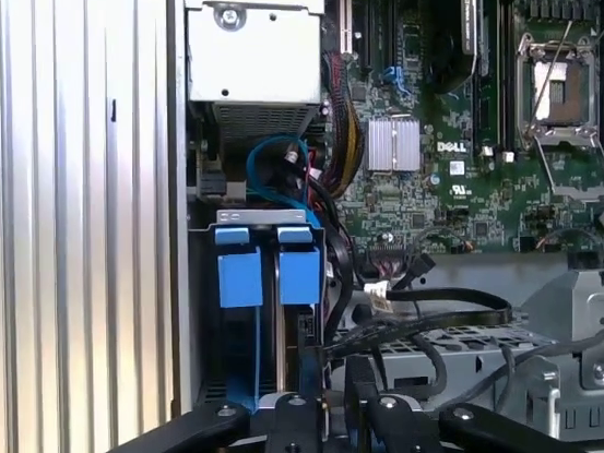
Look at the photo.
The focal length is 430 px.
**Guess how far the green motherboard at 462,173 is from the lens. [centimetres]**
37.2 cm.

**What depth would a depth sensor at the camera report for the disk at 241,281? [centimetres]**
21.1 cm.

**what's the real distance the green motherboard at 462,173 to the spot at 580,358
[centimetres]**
16.7 cm.

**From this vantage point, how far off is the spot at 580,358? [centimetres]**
30.1 cm.

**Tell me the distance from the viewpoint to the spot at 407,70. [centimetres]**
36.5 cm.

